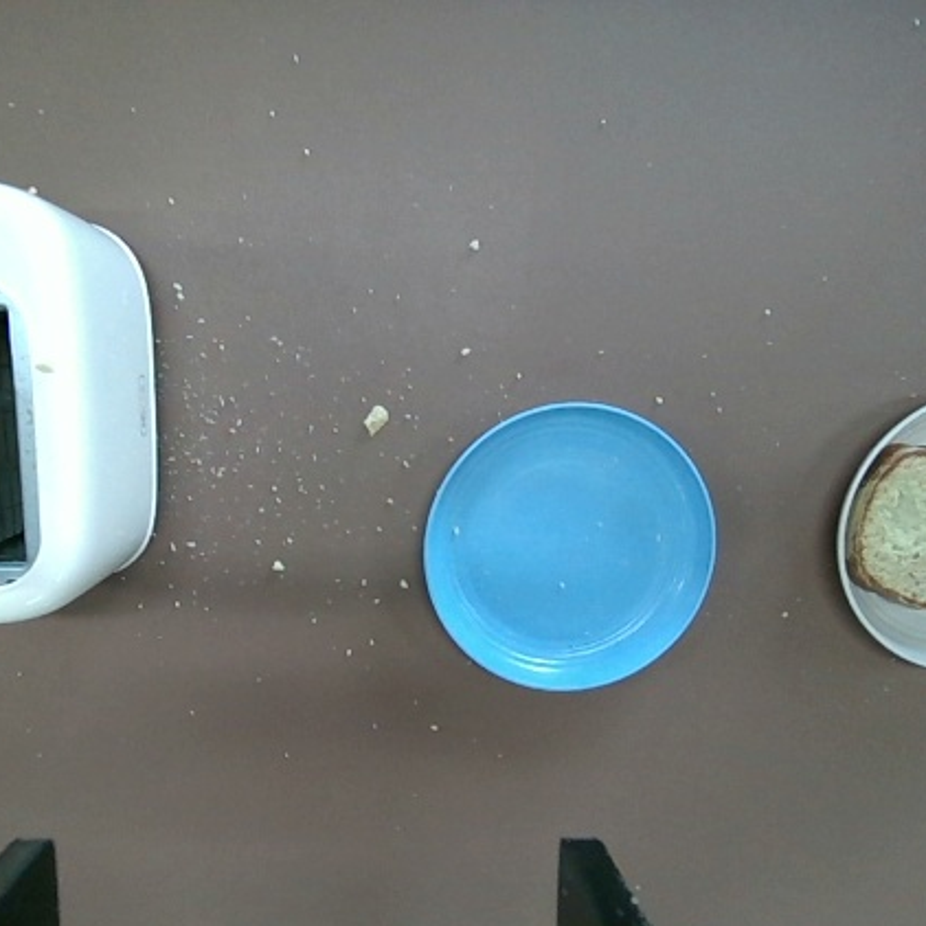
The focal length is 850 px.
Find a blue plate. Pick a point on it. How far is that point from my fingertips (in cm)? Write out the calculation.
Where the fingertips would meet: at (311, 857), depth ≈ 16.4 cm
Blue plate: at (569, 527), depth ≈ 58.8 cm
Ahead = object depth - fingertip depth = 58.8 - 16.4 = 42.4 cm
Right of the fingertips ≈ 15.2 cm
Down from the fingertips ≈ -6.8 cm
Distance = sqrt(ahead^2 + right^2 + down^2) = sqrt(42.4^2 + 15.2^2 + (-6.8)^2) = 45.6 cm
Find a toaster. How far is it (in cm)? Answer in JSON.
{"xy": [23, 297], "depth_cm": 40.8}
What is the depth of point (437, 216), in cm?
55.7
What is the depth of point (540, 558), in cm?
59.2
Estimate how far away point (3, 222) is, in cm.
40.2
